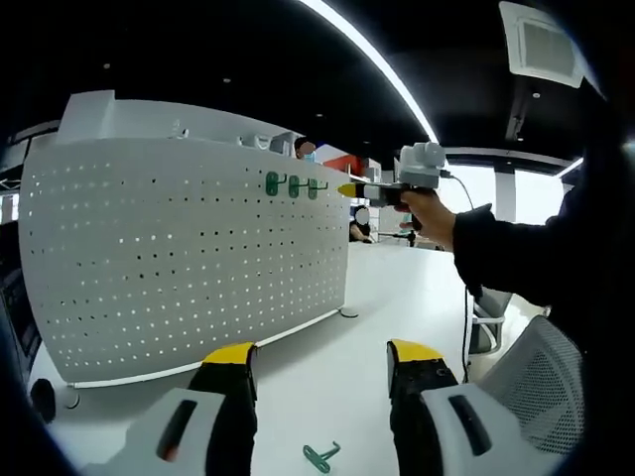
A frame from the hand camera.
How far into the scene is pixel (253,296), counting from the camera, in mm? Approximately 360mm.
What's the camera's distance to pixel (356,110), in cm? Approximately 301.1cm.
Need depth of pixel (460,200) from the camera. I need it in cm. Approximately 446.2cm.
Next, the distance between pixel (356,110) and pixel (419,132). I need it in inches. Approximately 60.8in.
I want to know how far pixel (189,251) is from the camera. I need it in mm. Approximately 266mm.
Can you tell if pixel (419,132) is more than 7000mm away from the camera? No.
